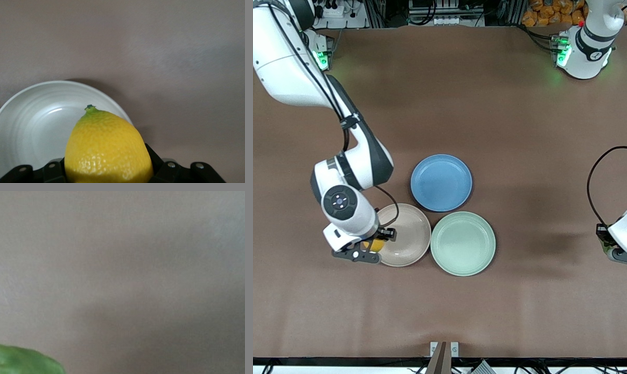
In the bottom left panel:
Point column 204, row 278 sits 11.9 in from the camera.
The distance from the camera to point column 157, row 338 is 11.7 in.
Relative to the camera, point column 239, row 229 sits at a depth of 12.0 in.
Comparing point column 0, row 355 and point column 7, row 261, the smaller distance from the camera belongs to point column 0, row 355.
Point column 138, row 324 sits 11.6 in from the camera.
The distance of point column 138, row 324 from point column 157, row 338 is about 0.8 in.
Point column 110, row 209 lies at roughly 11.5 in from the camera.
